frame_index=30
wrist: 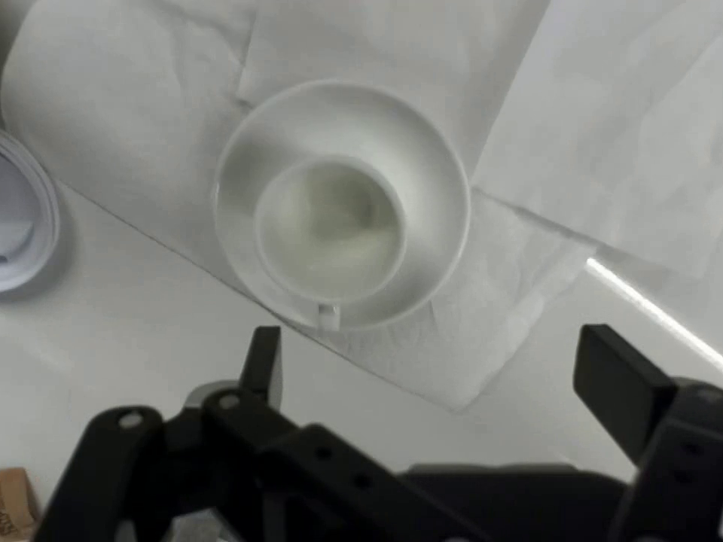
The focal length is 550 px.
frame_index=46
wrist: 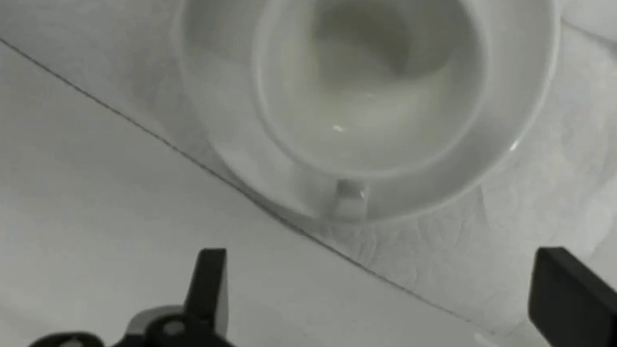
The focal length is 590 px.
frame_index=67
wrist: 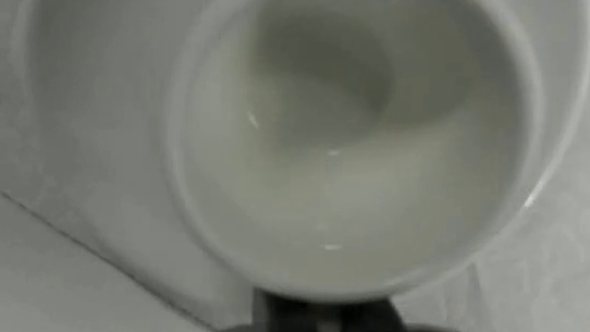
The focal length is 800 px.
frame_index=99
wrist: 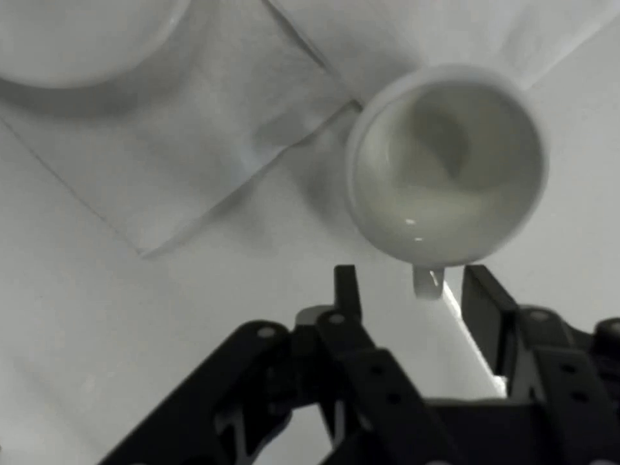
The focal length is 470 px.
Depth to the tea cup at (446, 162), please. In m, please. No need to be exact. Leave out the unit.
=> 0.19
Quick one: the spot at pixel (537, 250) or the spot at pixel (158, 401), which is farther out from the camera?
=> spot at pixel (158, 401)
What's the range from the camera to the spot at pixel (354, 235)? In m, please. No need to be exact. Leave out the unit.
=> 0.21
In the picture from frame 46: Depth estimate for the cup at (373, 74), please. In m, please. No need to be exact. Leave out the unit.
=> 0.21
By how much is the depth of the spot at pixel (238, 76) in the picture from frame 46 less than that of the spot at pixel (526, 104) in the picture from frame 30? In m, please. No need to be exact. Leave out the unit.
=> 0.05
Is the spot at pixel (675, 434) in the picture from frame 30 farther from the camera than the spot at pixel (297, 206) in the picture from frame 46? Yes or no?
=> no
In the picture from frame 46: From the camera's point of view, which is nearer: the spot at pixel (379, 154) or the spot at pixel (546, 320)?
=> spot at pixel (546, 320)
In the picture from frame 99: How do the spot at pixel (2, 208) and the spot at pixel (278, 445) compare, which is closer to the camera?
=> spot at pixel (2, 208)
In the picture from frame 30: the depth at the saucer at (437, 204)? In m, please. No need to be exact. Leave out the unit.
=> 0.26
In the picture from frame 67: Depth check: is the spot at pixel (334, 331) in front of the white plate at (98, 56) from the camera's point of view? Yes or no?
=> yes
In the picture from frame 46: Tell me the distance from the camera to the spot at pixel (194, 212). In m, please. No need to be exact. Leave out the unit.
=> 0.24
